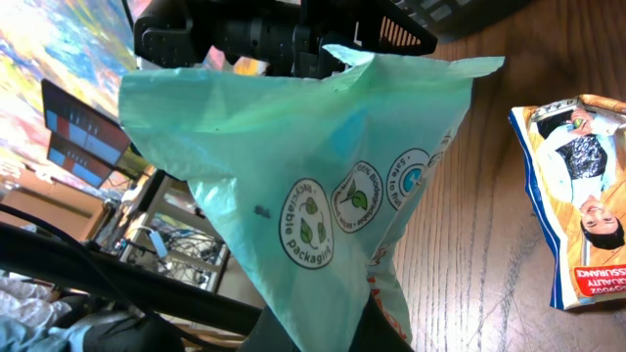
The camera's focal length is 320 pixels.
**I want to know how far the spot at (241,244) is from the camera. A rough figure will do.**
7 centimetres

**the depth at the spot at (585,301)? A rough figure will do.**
19 centimetres

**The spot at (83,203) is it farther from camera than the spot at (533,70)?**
yes

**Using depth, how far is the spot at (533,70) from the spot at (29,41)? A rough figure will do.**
214 centimetres

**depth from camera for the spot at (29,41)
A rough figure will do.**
158 centimetres

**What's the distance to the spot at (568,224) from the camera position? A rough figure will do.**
19 centimetres

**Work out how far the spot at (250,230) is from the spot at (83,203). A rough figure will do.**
423 centimetres

